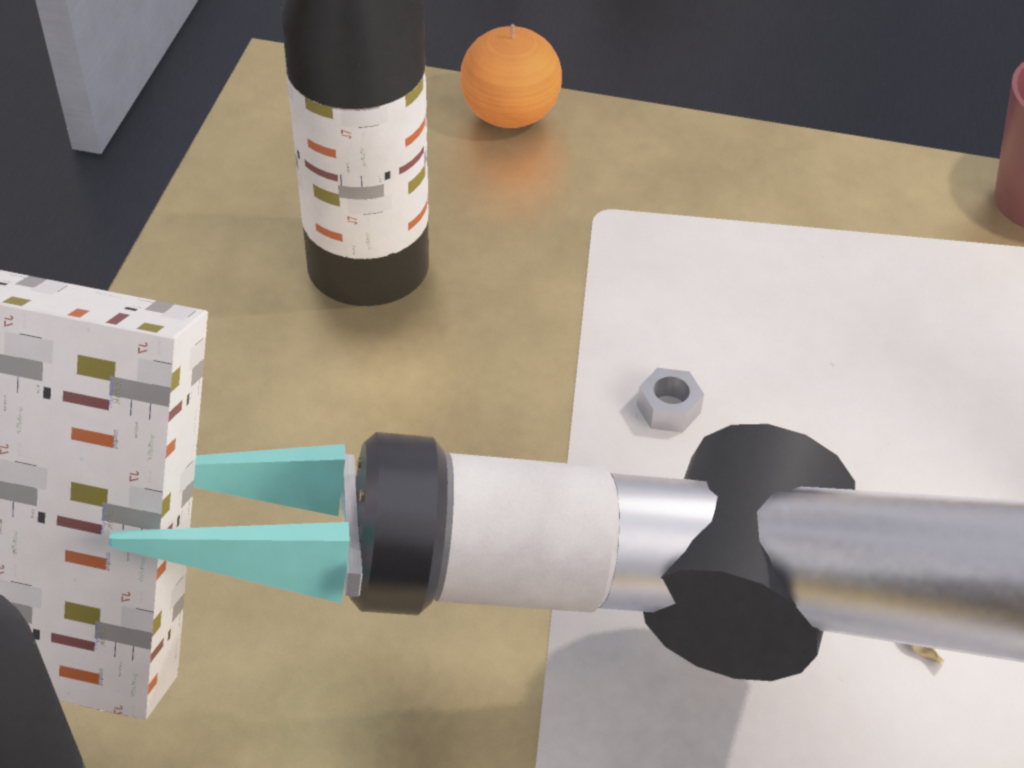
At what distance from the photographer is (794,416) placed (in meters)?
0.862

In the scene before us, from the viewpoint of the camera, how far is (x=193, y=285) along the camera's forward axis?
920mm

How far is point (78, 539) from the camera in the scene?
62.0cm

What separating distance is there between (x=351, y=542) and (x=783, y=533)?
0.596 ft

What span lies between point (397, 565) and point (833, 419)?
0.337 m

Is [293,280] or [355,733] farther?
[293,280]

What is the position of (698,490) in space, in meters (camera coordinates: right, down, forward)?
(0.083, 0.047, 0.667)

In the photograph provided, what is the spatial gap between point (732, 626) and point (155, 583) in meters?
0.248

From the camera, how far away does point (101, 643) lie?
634 millimetres

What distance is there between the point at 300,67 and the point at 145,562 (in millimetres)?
299

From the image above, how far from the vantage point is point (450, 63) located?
2.242 meters

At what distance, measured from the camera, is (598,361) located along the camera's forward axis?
886 mm

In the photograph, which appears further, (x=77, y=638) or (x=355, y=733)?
(x=355, y=733)

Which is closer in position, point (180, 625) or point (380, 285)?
point (180, 625)

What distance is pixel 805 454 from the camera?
2.218 feet

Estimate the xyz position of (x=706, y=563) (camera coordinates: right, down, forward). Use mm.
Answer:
(83, 76, 638)

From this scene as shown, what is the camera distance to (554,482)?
2.130 ft
